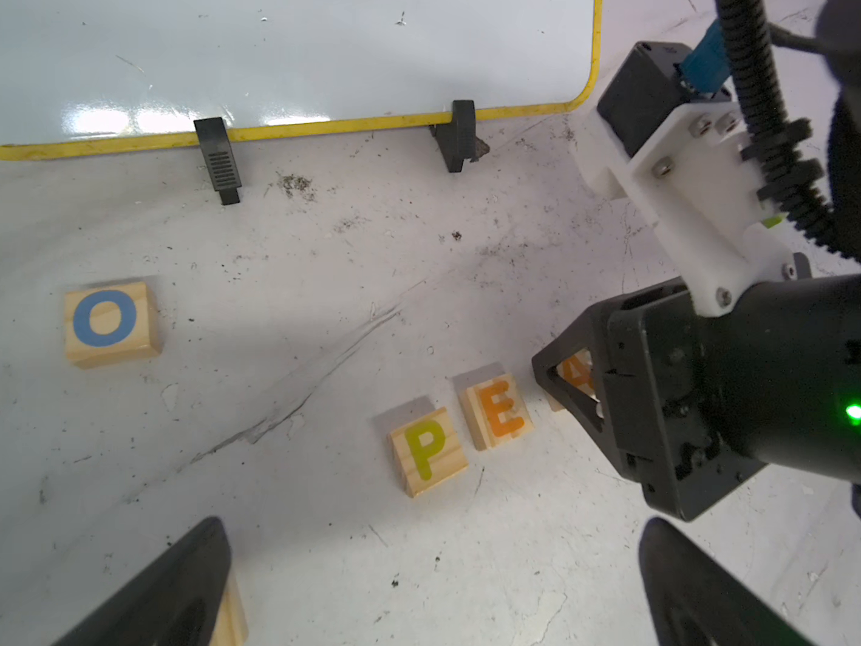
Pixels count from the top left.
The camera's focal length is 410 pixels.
**Question:** Robot, is the block near x=111, y=316 under 80mm from your finger tips?
**Answer:** No

**Question:** The whiteboard near x=74, y=53 closer than 470mm to the fingertips?
**Answer:** Yes

